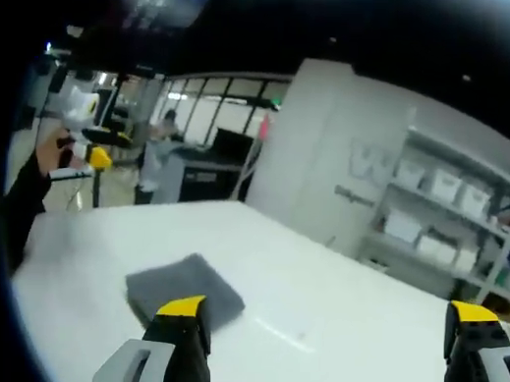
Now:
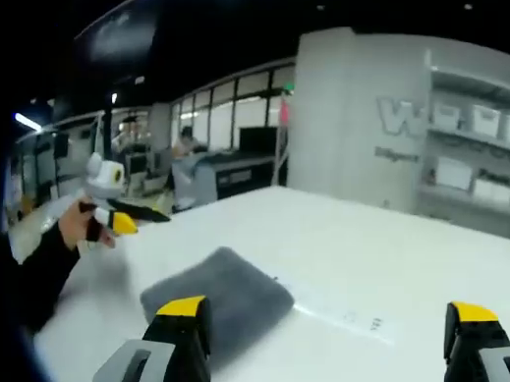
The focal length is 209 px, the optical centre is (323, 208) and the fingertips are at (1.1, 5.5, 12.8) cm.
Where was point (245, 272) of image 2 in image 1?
[212, 279]
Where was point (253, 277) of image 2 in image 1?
[218, 284]
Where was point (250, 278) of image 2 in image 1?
[216, 284]
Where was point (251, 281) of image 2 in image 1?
[216, 286]
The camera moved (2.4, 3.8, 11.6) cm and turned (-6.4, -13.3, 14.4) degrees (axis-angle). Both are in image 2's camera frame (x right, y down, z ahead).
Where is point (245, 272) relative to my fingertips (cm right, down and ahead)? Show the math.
Same point in image 1: (212, 279)
Lens distortion: too large to triangulate
Depth ≈ 29.8 cm
Right of the camera ≈ -12.2 cm
Down from the camera ≈ 9.9 cm
Offset = (right, down, depth) - fingertips = (-12.2, 9.9, 29.8) - (1.1, 5.5, 12.8) = (-13.3, 4.4, 17.0) cm
Between the fingers? no
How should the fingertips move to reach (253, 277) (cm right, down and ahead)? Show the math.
Same point in image 1: (218, 284)
Lens distortion: too large to triangulate
Depth ≈ 29.3 cm
Right of the camera ≈ -10.8 cm
Down from the camera ≈ 10.4 cm
Offset = (right, down, depth) - fingertips = (-10.8, 10.4, 29.3) - (1.1, 5.5, 12.8) = (-11.9, 4.9, 16.5) cm
Between the fingers? no
